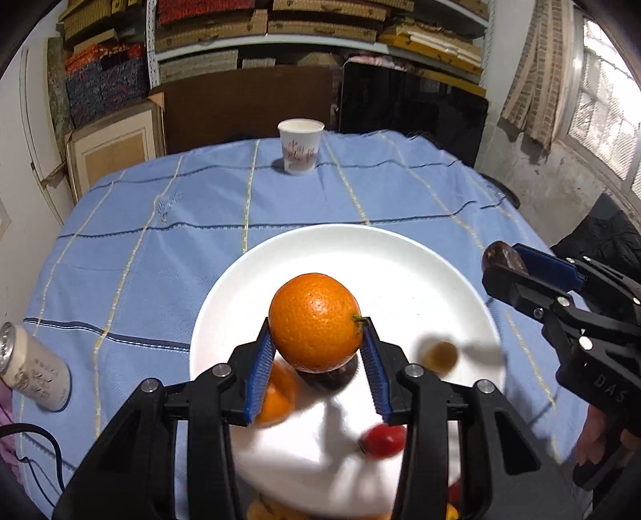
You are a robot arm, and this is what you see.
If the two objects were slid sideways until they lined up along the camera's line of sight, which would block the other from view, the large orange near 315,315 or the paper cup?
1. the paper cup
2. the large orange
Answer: 2
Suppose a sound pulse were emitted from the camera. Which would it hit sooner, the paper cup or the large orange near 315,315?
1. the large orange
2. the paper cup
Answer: 1
